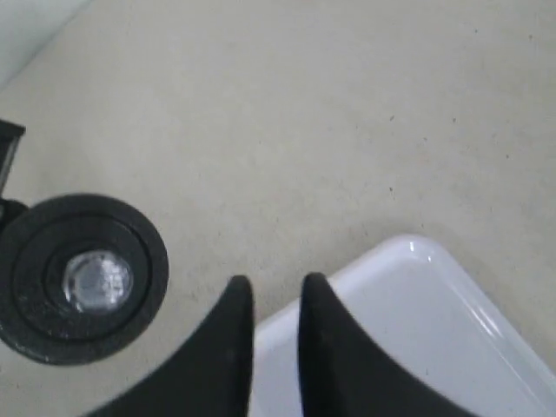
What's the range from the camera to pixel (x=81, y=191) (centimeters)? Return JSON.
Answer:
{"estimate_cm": 54}
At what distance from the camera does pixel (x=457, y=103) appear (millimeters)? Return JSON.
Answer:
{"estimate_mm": 367}
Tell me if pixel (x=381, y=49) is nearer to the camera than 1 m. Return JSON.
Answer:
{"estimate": true}
